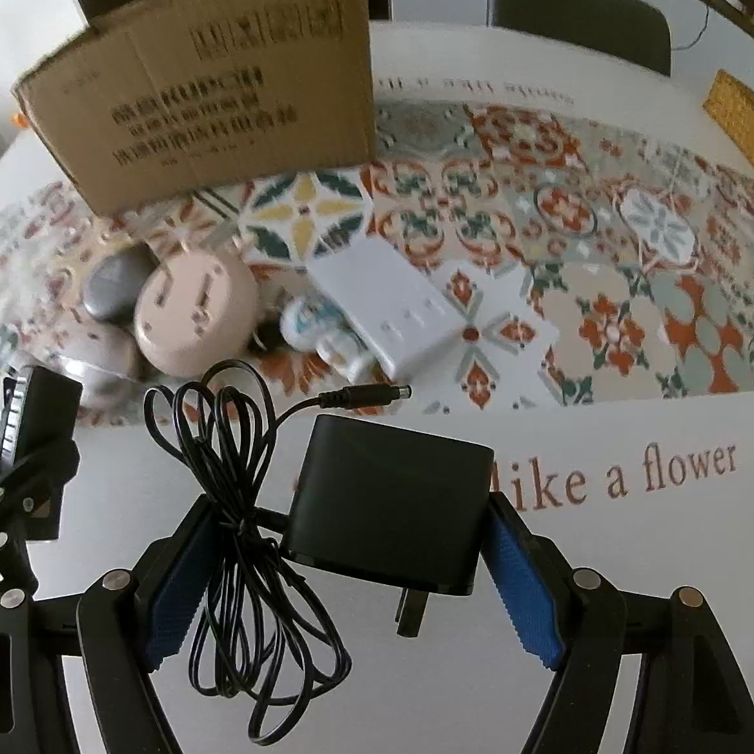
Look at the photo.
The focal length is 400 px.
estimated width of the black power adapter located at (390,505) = 5 cm
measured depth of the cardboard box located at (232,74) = 17 cm
